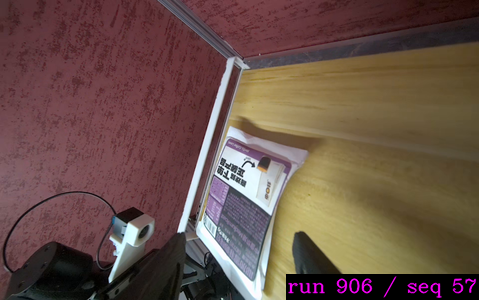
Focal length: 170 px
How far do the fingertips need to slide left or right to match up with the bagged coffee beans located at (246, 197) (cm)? Compared with the fingertips, the bagged coffee beans located at (246, 197) sits off to the side by 0.8 centimeters to the right.
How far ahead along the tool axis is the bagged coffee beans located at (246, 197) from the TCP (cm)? Only counting the approach direction, the bagged coffee beans located at (246, 197) is forward of the fingertip plane by 5.3 centimeters.
